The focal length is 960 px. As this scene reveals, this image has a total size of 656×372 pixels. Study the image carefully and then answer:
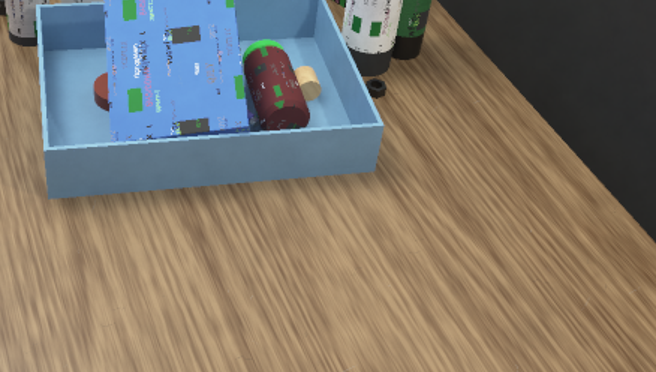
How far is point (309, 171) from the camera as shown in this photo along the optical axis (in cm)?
117.9

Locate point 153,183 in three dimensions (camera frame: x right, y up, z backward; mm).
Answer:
(-207, 3, -1126)

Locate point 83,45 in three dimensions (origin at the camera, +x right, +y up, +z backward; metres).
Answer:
(-0.342, 0.195, -1.314)

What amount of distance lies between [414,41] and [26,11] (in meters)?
0.545

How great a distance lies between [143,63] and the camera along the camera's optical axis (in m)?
1.138

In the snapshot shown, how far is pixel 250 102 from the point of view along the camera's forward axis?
4.183 feet

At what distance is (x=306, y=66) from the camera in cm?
129.3

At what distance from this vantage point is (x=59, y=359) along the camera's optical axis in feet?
3.093

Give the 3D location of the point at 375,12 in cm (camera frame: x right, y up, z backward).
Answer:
(6.4, 23.3, -128.3)

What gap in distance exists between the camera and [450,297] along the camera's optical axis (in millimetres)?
1069

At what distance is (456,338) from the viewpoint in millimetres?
1028

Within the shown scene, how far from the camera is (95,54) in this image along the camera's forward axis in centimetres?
131.2

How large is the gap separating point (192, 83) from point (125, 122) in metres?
0.092

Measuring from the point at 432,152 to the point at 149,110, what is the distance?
373mm

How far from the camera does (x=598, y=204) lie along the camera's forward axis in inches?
47.80
